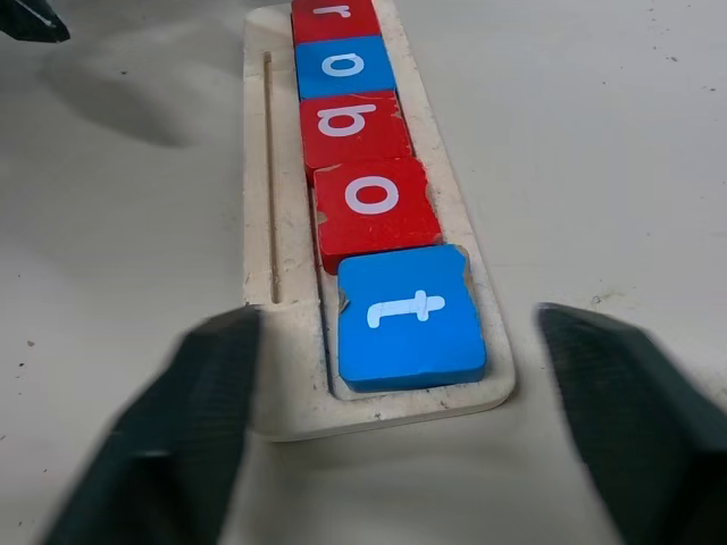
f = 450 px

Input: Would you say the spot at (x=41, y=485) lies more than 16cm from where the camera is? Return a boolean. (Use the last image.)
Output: False
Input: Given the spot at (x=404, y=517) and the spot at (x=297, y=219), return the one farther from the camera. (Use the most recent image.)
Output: The spot at (x=297, y=219)
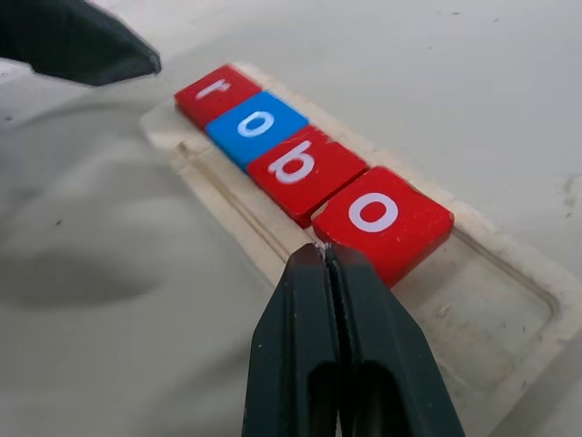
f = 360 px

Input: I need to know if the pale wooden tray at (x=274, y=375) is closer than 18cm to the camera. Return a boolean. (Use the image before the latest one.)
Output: True
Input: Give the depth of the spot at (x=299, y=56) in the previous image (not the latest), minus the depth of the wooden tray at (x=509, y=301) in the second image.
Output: 6.3cm
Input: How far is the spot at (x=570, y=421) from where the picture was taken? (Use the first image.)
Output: Approximately 8.3cm
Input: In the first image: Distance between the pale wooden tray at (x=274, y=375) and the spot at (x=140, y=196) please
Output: Approximately 7.6cm
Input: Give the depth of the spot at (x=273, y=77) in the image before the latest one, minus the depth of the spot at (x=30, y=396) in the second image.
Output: 5.4cm
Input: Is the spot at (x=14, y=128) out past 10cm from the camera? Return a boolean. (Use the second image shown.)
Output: True
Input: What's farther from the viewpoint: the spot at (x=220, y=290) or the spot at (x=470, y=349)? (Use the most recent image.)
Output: The spot at (x=220, y=290)
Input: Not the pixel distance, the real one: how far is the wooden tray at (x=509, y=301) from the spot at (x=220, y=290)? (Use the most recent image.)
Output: Approximately 8.1cm
